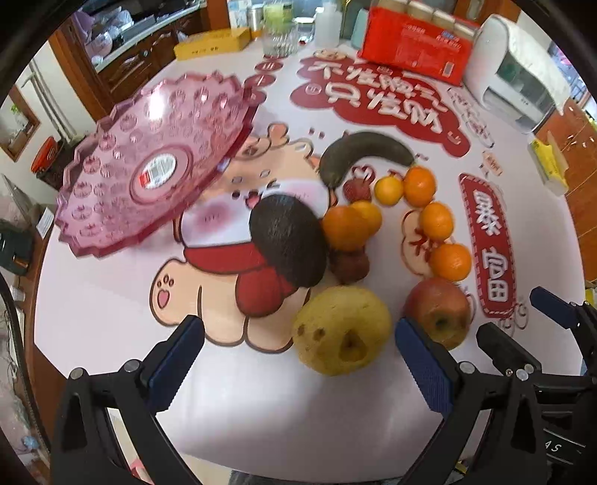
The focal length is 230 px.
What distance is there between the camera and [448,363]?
6.7cm

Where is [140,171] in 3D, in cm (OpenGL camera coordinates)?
(-21.4, 11.2, -24.5)

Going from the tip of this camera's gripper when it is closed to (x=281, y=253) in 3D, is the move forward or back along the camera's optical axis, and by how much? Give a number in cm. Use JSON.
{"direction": "forward", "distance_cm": 4.3}

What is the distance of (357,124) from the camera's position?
28.1cm

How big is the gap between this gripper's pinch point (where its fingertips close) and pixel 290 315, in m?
0.070

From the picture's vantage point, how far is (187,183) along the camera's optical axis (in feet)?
0.786

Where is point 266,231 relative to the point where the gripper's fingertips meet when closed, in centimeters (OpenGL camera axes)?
(-2.3, 5.1, -4.1)

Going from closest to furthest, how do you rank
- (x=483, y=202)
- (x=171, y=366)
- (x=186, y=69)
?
(x=171, y=366)
(x=483, y=202)
(x=186, y=69)

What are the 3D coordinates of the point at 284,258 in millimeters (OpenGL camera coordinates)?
(-10, -4, -175)

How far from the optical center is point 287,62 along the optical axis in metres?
0.348

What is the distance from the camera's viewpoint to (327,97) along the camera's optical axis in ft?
0.989

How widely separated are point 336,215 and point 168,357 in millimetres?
152

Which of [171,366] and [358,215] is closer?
[171,366]

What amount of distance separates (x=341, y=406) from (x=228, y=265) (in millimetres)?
169

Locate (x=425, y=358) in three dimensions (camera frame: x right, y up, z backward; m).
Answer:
(0.053, -0.044, -0.077)

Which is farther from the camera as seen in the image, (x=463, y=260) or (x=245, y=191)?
(x=245, y=191)

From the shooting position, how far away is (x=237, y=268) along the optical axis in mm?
210

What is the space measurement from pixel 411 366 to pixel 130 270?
0.882 ft

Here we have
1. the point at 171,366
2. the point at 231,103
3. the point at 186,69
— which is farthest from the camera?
the point at 186,69

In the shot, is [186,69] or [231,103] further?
[186,69]

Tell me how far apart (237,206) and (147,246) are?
0.111 metres

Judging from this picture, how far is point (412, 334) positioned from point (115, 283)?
0.282 m

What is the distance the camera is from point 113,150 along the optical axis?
0.228 m

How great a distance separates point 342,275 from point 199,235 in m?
0.146

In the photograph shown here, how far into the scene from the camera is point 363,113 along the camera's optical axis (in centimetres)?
29.1

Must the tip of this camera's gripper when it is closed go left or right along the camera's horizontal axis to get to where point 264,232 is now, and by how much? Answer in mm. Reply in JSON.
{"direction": "left", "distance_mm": 24}

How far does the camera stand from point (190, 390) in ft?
0.558
